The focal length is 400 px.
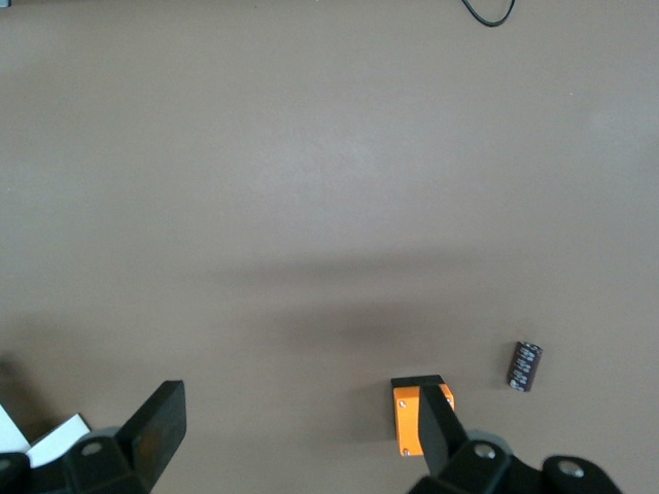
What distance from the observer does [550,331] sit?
0.553 m

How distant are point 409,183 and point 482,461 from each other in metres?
0.461

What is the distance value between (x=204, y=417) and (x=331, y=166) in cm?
40.3

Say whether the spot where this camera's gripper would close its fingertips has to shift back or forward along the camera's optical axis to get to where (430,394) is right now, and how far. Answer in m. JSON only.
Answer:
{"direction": "back", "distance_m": 0.027}

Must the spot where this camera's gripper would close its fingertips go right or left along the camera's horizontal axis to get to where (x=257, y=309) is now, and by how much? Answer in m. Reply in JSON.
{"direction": "left", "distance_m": 0.093}

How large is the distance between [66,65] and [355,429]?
2.096 feet

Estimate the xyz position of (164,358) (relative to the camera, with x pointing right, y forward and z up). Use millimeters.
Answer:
(-240, 567, -157)

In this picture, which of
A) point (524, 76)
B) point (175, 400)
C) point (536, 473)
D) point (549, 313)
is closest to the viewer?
point (536, 473)

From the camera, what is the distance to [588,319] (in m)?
0.550

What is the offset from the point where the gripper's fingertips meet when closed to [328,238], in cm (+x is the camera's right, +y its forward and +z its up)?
(0.7, 38.0, 7.4)

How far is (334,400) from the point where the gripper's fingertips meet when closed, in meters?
0.436

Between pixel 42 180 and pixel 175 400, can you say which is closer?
pixel 175 400

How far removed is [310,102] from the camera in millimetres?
524

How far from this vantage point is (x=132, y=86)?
0.526 metres

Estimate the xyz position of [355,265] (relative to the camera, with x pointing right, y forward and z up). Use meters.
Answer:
(0.032, 0.547, -0.022)

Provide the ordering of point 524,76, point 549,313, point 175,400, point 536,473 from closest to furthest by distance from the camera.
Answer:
point 536,473 → point 175,400 → point 524,76 → point 549,313

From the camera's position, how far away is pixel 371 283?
1.804 ft

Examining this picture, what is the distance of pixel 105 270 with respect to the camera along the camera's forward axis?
55.3cm

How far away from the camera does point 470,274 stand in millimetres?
546

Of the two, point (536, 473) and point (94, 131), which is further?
point (94, 131)

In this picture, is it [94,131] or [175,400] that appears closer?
[175,400]

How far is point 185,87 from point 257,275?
26.7 centimetres

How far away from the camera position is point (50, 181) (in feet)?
1.775

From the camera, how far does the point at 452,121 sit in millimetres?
524

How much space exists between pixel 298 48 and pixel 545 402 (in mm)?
597

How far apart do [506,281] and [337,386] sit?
0.911ft

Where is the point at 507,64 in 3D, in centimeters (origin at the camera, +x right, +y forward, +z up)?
(22.8, 51.4, 24.0)
